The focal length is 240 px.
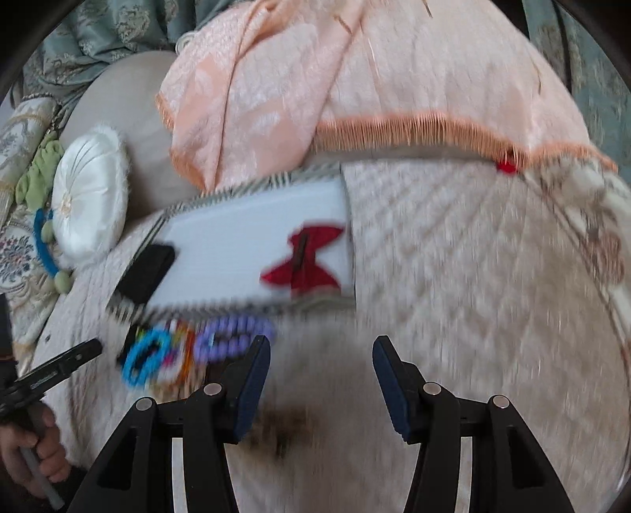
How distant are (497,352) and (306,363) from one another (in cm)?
15.8

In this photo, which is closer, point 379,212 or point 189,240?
point 379,212

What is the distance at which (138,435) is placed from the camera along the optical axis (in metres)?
0.05

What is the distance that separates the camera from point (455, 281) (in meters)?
0.20

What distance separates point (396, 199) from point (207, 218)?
299mm

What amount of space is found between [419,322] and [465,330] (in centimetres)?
4.2

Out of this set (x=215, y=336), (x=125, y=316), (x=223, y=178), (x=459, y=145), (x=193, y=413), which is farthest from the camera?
(x=223, y=178)

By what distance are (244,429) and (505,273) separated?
0.26 meters

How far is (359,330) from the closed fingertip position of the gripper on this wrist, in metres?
0.08

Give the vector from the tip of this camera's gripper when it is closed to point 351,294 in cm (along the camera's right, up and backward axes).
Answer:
(2.5, 2.6, -5.4)

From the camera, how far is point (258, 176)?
1.358 feet

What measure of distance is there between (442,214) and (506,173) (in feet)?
0.82

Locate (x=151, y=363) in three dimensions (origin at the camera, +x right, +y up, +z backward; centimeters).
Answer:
(-17.3, -8.6, -19.9)

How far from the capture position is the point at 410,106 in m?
0.30

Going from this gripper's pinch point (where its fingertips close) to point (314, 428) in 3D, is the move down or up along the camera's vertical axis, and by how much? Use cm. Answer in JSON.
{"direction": "down", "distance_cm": 6.9}

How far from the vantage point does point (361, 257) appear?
24.9 cm

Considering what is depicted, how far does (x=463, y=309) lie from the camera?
0.607ft

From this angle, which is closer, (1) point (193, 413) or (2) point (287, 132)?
(1) point (193, 413)

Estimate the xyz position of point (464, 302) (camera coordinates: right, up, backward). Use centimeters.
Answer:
(13.1, -2.0, -18.9)

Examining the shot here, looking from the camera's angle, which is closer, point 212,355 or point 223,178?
point 212,355

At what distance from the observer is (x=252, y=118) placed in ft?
1.15

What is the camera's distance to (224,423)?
0.207 ft

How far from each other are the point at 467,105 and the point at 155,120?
64.0 cm

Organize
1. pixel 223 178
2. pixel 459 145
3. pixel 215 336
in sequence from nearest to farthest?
1. pixel 215 336
2. pixel 459 145
3. pixel 223 178

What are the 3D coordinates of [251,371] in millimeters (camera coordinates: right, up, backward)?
(-26, -35, -87)

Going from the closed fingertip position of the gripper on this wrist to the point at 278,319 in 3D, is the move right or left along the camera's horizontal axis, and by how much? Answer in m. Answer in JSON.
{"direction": "left", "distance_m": 0.036}

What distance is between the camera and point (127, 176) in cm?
39.9
